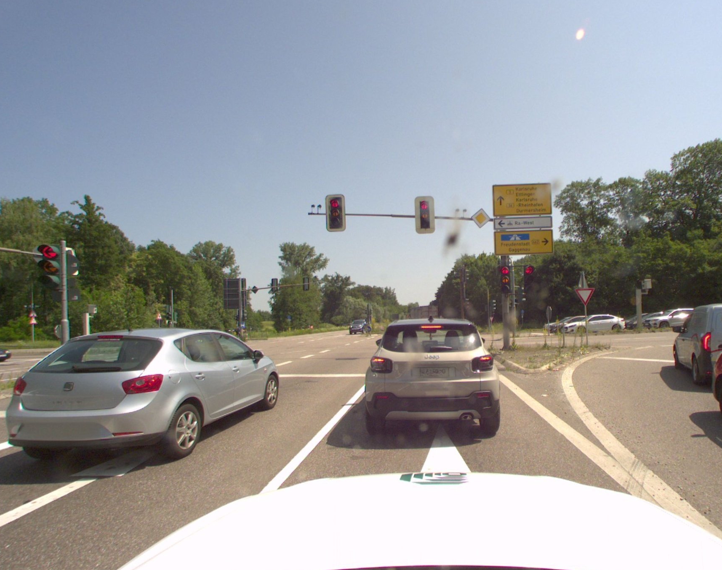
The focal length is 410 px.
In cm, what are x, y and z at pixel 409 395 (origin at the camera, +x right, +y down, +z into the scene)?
(63, 134, 490)

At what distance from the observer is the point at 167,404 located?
4.68 m

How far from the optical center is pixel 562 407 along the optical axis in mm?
6353

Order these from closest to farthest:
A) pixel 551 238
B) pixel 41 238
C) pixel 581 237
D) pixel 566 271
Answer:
pixel 551 238, pixel 566 271, pixel 581 237, pixel 41 238

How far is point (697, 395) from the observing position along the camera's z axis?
676 cm

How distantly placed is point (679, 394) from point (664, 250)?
158 ft

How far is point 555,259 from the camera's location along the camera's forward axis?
52.1 metres

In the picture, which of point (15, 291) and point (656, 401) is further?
point (15, 291)

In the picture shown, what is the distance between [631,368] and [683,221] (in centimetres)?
6246

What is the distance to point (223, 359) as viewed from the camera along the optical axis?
238 inches

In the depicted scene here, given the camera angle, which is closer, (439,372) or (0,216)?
(439,372)

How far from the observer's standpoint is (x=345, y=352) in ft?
65.5

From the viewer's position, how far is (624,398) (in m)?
6.67

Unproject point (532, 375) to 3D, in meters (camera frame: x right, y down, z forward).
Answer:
(4.47, 2.32, 9.85)

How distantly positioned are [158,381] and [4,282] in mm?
78080

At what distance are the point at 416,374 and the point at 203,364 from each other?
2688 millimetres

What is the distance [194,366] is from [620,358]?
13218 millimetres

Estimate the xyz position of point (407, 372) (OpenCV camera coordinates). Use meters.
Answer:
(0.60, 1.08, 4.97)

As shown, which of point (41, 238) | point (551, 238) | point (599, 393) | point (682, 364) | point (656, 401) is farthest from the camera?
point (41, 238)

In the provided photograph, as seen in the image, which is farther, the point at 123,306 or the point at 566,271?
the point at 123,306

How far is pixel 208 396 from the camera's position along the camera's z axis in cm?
527

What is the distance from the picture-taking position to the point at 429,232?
16.7 m

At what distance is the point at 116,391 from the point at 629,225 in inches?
3164
